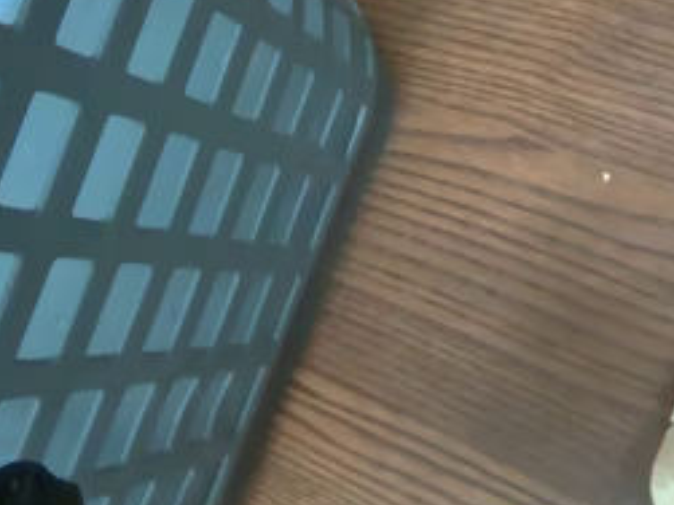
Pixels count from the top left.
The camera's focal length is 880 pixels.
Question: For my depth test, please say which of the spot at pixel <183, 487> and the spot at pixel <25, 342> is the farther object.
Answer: the spot at pixel <183, 487>

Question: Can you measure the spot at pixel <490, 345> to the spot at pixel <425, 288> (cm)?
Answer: 3.6 cm

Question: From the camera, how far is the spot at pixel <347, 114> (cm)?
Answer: 32.4 cm

